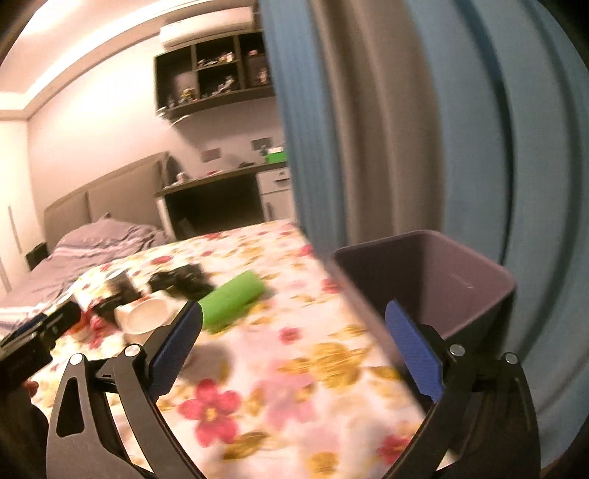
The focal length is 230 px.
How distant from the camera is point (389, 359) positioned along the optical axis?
200mm

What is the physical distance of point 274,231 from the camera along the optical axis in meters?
0.63

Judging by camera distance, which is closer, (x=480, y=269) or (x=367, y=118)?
(x=480, y=269)

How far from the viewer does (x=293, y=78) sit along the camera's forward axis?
0.82m

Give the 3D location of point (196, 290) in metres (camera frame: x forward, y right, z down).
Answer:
(0.354, -0.165, 0.082)

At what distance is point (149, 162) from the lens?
1.58 meters

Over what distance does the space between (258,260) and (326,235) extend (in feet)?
1.56

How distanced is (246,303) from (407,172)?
37.6 centimetres

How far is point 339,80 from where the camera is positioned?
1.345ft

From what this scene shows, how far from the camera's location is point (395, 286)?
0.41 meters

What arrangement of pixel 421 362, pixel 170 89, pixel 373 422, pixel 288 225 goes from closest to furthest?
pixel 421 362 → pixel 373 422 → pixel 288 225 → pixel 170 89

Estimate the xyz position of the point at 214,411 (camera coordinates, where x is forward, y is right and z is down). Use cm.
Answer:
(17.0, -7.9, 16.7)

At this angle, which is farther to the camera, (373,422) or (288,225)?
(288,225)

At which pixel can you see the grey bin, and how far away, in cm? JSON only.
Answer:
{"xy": [423, 280], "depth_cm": 41.8}

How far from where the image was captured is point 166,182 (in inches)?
62.51

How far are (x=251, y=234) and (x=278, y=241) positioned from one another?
11.6cm

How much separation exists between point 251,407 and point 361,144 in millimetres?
511

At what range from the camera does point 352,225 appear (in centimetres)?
57.1

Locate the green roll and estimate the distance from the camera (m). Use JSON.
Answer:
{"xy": [231, 300], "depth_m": 0.314}
